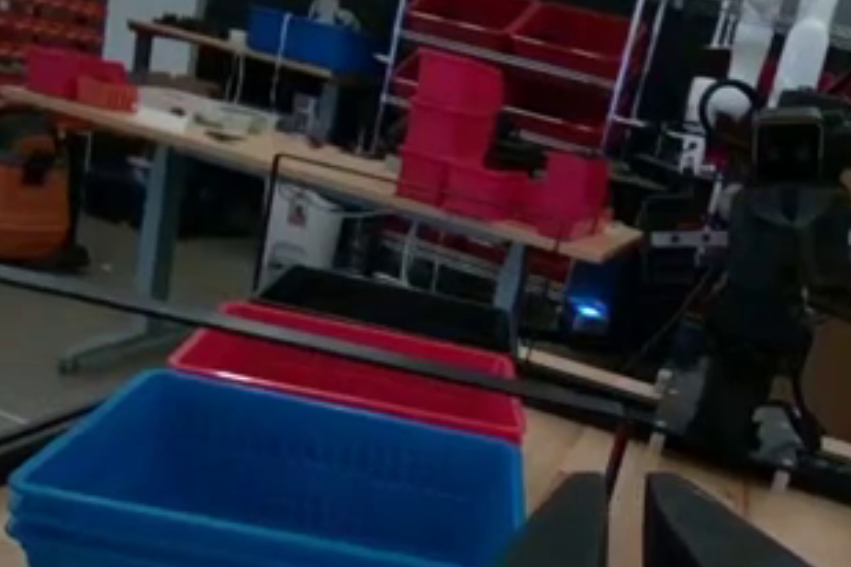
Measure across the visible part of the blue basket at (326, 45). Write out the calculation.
Real size ≈ 55.3 cm
Edges: (248, 24), (373, 58)
Size in the image = sqrt((373 - 248)^2 + (58 - 24)^2) = 130 px
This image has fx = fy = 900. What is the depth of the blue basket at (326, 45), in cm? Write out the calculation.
Distance = focal length * real size / size in the image = 900 * 55.3 / 130 = 382.8 cm
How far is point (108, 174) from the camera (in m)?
4.002
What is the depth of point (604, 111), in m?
3.853
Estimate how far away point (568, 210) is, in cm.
231.3
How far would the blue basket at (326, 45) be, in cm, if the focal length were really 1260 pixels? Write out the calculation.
Distance = focal length * real size / size in the image = 1260 * 55.3 / 130 = 536.0 cm
